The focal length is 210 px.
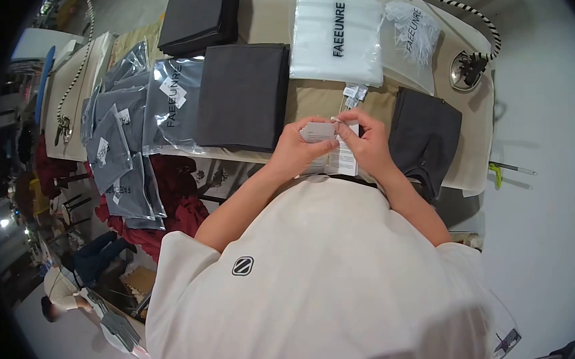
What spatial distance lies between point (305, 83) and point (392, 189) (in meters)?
0.451

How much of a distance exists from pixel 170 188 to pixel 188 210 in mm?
126

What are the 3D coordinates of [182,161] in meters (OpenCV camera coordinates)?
(-0.508, -0.086, 0.915)

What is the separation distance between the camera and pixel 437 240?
0.326 metres

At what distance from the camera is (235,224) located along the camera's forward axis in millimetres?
370

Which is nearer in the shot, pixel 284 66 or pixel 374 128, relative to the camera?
pixel 374 128

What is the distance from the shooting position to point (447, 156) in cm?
52.5

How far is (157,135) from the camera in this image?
635mm

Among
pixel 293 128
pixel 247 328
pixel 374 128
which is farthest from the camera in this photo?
pixel 293 128

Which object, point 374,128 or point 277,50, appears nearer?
point 374,128

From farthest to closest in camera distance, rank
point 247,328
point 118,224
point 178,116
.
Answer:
point 118,224 > point 178,116 > point 247,328

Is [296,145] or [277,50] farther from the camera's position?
[277,50]

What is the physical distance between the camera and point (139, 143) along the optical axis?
2.106 ft

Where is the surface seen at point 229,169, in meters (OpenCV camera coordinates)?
(-0.442, -0.074, 1.530)

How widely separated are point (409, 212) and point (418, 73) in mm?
516

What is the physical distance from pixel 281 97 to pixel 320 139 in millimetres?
312

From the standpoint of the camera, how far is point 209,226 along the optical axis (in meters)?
0.384

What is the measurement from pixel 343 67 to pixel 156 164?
2.583ft

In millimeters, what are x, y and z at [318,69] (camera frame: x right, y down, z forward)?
(91, -338, 569)

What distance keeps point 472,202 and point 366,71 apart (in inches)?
37.29

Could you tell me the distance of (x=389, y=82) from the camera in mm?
582

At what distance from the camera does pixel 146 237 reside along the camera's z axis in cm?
77.4

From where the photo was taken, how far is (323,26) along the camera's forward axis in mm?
548
